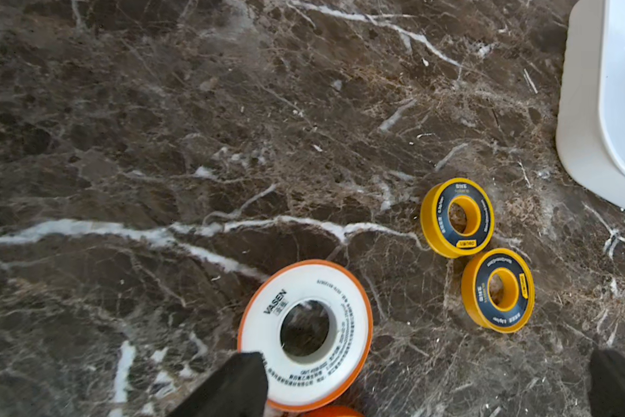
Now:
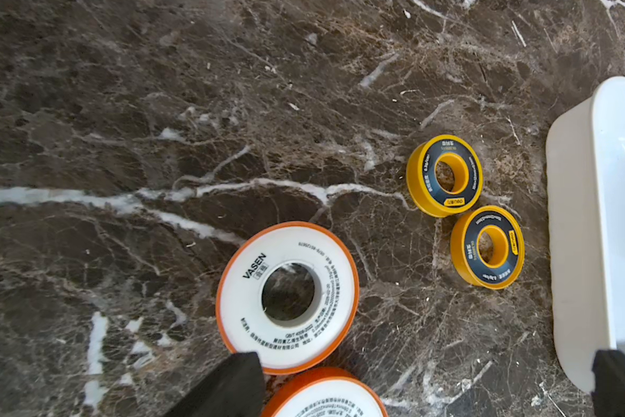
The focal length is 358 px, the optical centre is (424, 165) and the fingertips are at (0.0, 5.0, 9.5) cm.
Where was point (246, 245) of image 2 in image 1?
[268, 281]
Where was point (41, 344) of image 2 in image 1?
[73, 370]
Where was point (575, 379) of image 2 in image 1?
out of view
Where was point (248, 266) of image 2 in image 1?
[269, 302]
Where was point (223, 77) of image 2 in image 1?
[254, 120]
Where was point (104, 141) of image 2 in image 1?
[144, 177]
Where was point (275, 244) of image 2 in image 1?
[295, 281]
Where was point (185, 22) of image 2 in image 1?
[223, 69]
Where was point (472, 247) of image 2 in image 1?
[483, 289]
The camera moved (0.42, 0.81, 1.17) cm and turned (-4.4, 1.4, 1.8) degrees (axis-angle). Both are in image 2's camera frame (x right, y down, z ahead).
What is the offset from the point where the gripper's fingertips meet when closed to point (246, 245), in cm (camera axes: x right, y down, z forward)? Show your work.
In image 1: (268, 281)
Lens distortion: small
Corrected for the turn = (268, 281) rotated by (4.4, -1.4, -1.8) degrees = (264, 257)
Shift in x = 264 - 246 = 18 px
Pixels from centre = 264 - 424 = -160 px
Depth = (focal length × move right - pixels from centre × move ahead) / shift = (358 × 0.42 - (-160) × 1.17) / 18 = (150.36 - (-187.2)) / 18 = 337.56 / 18 = 18.8 cm
Right of the camera ≈ -9.3 cm
Down from the camera ≈ 3.9 cm
From the fingertips = (right, down, depth) - fingertips = (-9.3, 3.9, 18.8) - (0.0, 5.0, 9.5) = (-9.3, -1.1, 9.3) cm
Between the fingers? no
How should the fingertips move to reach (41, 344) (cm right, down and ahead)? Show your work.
In image 1: (73, 370)
Lens distortion: small
Corrected for the turn = (73, 370) rotated by (4.4, -1.4, -1.8) degrees = (77, 350)
Shift in x = 77 - 41 = 36 px
Pixels from centre = 77 - 424 = -347 px
Depth = (focal length × move right - pixels from centre × move ahead) / shift = (358 × 0.42 - (-347) × 1.17) / 36 = (150.36 - (-405.99)) / 36 = 556.35 / 36 = 15.5 cm
Right of the camera ≈ -16.7 cm
Down from the camera ≈ 7.2 cm
From the fingertips = (right, down, depth) - fingertips = (-16.7, 7.2, 15.5) - (0.0, 5.0, 9.5) = (-16.7, 2.2, 6.0) cm
Between the fingers? no
